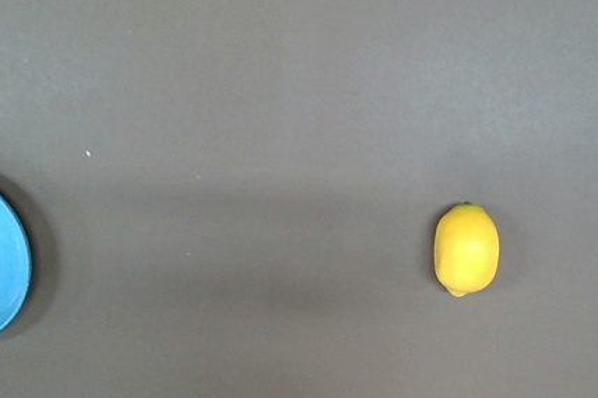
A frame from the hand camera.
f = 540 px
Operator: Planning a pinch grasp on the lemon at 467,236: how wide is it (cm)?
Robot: 5.8 cm
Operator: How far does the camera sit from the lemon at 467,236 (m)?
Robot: 0.499 m
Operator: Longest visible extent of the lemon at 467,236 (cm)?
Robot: 8.6 cm
